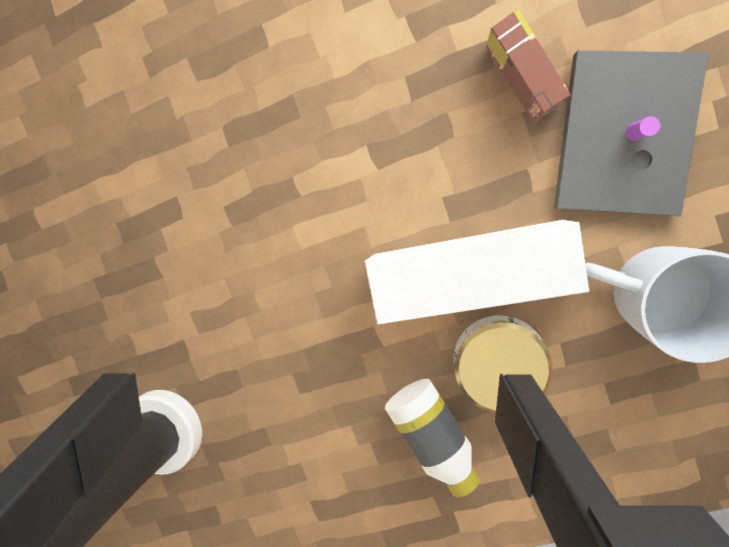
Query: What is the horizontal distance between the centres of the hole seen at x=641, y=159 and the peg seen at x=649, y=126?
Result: 24mm
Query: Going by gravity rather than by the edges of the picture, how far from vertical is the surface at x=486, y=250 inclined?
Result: 90°
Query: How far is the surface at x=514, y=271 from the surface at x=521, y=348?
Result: 76mm
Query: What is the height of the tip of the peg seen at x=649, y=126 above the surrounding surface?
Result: 29mm
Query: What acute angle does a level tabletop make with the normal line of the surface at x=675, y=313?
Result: 90°
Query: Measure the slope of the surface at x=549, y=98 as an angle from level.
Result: 0°
